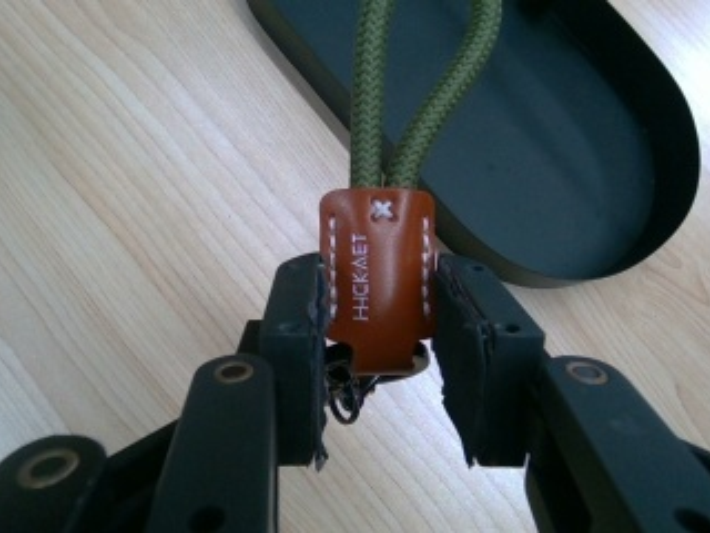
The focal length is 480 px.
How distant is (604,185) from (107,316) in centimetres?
27.2

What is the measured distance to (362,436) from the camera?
0.751ft

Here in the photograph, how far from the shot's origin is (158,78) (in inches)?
9.81

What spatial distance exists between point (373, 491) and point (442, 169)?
16.6 centimetres

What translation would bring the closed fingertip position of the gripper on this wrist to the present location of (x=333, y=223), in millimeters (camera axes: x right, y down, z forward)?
(-9, -15, -16)

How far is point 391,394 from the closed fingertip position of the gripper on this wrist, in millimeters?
135

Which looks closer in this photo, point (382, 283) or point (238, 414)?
point (238, 414)

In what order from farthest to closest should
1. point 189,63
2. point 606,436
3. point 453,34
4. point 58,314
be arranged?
point 453,34, point 189,63, point 58,314, point 606,436

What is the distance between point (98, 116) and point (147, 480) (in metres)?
0.23

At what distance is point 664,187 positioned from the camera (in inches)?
10.81

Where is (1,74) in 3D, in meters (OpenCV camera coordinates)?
(-0.179, -0.097, 0.236)

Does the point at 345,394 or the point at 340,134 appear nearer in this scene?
the point at 345,394

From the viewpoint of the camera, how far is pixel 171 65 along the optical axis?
0.827 feet

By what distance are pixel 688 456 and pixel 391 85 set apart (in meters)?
0.25

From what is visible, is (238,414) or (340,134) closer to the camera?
(238,414)

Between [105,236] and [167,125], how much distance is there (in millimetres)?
65

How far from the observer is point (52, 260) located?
0.22 meters

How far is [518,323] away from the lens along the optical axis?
78 mm

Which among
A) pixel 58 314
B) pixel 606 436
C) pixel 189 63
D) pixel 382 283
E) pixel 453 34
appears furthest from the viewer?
pixel 453 34

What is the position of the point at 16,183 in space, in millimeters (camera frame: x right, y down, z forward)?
(-164, -40, 227)

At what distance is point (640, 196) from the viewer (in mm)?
279

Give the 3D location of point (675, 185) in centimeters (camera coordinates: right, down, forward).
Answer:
(17.4, -4.4, 26.7)

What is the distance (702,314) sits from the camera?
0.27 m

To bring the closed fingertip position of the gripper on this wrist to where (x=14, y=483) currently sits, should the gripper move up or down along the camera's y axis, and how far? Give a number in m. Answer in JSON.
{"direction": "down", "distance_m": 0.017}

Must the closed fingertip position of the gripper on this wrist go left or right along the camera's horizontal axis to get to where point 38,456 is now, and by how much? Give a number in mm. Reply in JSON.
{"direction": "left", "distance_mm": 42}

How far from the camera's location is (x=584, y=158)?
27.9 centimetres
